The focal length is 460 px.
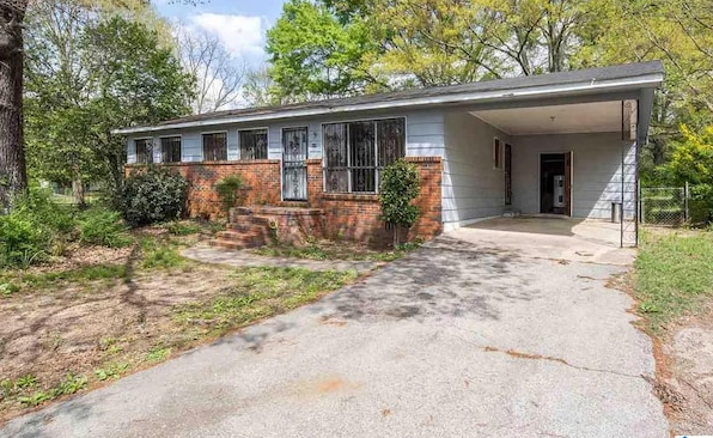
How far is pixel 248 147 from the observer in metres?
12.4

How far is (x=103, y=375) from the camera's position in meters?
3.44

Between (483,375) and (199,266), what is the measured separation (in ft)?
18.3

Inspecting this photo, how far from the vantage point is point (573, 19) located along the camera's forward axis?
19.2 meters

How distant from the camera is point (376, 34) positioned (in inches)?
926

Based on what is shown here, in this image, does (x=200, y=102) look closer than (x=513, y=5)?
No

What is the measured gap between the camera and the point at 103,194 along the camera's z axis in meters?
16.6

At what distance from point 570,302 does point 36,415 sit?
4940 mm

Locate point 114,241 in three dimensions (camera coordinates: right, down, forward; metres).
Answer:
(-4.61, 0.42, 8.76)

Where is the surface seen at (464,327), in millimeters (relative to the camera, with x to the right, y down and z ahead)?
(1033, 1033, 4361)

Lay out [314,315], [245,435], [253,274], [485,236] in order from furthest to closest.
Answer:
[485,236]
[253,274]
[314,315]
[245,435]

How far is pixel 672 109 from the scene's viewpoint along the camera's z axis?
21097 millimetres

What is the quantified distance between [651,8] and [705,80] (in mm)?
2679

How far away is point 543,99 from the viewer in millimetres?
8100

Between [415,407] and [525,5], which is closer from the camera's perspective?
[415,407]

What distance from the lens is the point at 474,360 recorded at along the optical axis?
358 centimetres

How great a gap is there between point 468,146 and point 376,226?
9.62ft

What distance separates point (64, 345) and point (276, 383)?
7.18ft

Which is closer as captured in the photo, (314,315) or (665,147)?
(314,315)

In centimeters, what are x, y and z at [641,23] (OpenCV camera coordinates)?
(881, -604, 1425)

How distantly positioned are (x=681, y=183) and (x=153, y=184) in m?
14.7

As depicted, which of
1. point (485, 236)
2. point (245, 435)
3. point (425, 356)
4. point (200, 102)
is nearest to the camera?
point (245, 435)

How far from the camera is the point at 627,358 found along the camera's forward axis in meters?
3.56
